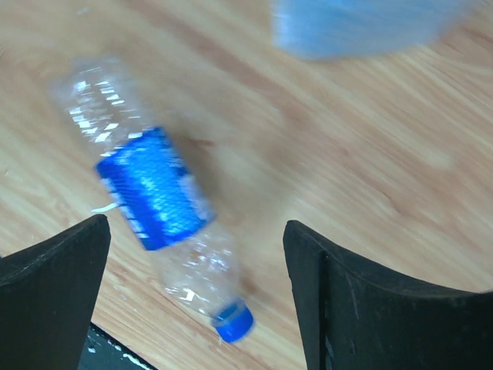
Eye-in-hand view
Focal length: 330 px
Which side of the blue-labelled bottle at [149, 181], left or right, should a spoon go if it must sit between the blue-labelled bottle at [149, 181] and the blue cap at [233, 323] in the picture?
right

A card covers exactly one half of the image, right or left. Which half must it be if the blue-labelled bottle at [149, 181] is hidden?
left

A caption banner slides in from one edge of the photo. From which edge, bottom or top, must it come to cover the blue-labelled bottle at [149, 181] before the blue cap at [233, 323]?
top

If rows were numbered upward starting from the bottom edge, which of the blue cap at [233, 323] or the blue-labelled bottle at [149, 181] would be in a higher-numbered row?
the blue-labelled bottle

